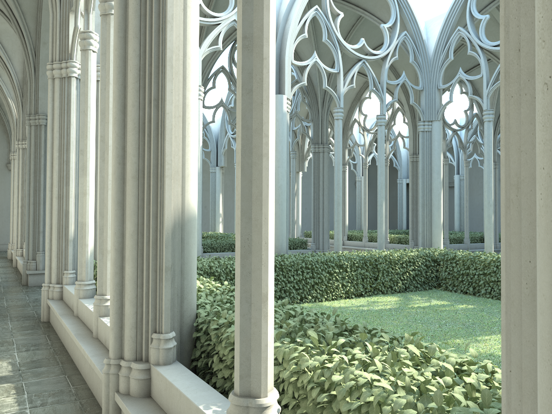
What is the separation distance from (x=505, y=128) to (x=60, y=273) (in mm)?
7485

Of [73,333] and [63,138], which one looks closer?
[73,333]

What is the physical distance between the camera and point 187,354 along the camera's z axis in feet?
12.3

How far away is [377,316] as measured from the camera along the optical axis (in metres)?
7.60

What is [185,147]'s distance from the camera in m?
3.75

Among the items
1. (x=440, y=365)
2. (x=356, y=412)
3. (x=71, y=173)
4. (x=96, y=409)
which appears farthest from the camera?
(x=71, y=173)

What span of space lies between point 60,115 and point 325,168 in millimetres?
9688

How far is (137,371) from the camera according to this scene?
3.43 m

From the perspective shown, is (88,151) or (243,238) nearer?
(243,238)

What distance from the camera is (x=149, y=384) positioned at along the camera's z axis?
342 centimetres

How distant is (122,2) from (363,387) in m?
3.17

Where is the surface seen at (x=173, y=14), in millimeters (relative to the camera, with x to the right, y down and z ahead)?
(-754, -1410, 3508)

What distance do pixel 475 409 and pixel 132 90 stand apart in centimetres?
301

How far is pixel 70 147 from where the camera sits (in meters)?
7.42

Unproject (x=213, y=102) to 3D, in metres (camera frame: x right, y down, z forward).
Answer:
(-3.26, -5.49, 25.04)

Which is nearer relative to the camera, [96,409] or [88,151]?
[96,409]

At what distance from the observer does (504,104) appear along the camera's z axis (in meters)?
1.19

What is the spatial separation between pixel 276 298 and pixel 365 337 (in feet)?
18.6

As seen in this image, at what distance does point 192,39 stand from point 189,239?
5.20 feet

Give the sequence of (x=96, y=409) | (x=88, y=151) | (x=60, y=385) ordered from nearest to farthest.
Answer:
(x=96, y=409)
(x=60, y=385)
(x=88, y=151)

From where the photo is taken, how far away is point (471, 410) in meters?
1.75

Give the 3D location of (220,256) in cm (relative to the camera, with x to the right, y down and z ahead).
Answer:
(-162, 146, 1401)

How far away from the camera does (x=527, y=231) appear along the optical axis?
1033 mm
